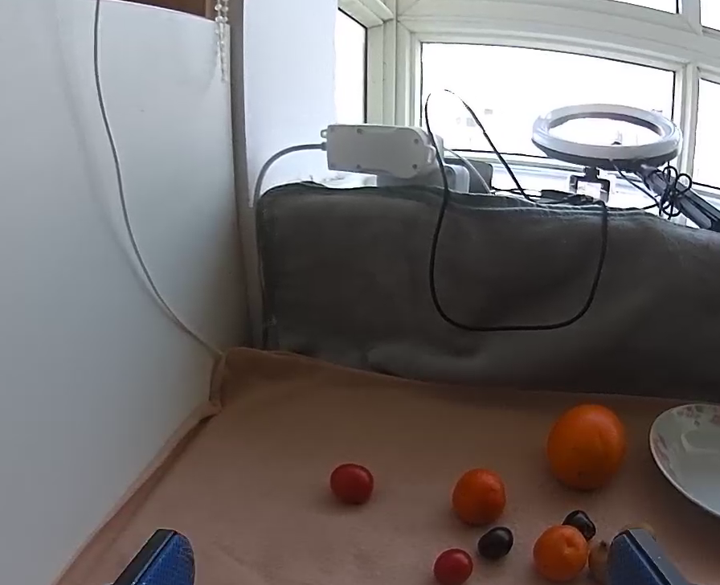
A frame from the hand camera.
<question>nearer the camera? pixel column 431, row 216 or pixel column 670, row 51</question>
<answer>pixel column 431, row 216</answer>
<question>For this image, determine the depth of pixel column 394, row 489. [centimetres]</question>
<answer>36 cm</answer>
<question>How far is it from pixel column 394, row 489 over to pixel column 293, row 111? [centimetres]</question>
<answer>46 cm</answer>
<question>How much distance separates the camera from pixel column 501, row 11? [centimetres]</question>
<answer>100 cm</answer>
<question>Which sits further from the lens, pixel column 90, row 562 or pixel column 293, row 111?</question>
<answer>pixel column 293, row 111</answer>
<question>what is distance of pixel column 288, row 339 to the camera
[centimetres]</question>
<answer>52 cm</answer>
